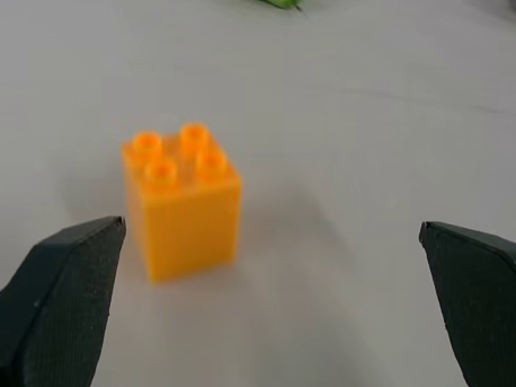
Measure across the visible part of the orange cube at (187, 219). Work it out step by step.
Real size ≈ 5.0 cm
Edge pixels: (173, 136), (196, 271)
Apparent size = √((196 - 173)² + (271 - 136)²) = 137 px
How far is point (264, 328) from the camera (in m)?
0.15
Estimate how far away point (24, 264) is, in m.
0.07
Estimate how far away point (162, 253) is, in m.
0.15
